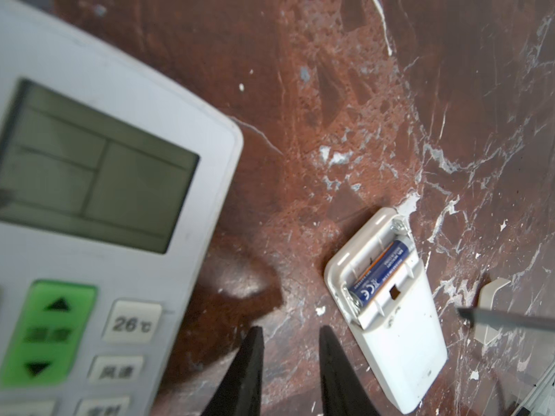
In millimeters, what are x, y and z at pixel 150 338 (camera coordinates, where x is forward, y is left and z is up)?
(66, 34, -33)

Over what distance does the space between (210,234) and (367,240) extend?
7.5 centimetres

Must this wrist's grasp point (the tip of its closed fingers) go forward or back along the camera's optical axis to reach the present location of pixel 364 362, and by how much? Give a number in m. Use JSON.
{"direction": "forward", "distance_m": 0.048}

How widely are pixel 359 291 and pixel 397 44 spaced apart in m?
0.113

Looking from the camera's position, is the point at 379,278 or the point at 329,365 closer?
the point at 329,365

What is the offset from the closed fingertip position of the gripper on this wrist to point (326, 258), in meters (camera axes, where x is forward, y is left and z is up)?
(0.019, -0.019, 0.027)

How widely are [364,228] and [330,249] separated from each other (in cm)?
2.1

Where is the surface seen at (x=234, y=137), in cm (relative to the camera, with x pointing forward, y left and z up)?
(6.7, 1.2, 1.9)

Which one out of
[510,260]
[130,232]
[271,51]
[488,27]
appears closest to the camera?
[130,232]

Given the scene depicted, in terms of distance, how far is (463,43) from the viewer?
13.5cm

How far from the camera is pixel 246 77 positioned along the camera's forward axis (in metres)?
0.082

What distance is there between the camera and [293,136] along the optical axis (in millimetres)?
94

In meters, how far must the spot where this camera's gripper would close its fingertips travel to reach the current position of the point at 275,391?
0.037

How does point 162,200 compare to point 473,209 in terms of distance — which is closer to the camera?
point 162,200

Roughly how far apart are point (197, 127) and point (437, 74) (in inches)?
5.57

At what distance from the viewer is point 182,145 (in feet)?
0.203

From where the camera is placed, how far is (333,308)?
0.122m

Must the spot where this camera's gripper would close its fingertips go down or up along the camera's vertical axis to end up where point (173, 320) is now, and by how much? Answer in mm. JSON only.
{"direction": "up", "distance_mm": 21}

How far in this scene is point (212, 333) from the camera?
0.093 meters

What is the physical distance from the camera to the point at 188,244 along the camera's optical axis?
67 millimetres

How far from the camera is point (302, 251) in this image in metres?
0.106

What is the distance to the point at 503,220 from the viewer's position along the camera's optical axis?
0.208 m

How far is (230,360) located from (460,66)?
0.197 m

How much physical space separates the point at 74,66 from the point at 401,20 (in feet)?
0.431

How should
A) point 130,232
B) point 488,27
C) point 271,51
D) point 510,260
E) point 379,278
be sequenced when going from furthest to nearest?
1. point 510,260
2. point 488,27
3. point 379,278
4. point 271,51
5. point 130,232

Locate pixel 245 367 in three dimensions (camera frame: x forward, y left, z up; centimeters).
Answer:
(7.1, 0.9, -4.5)

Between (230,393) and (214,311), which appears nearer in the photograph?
(230,393)
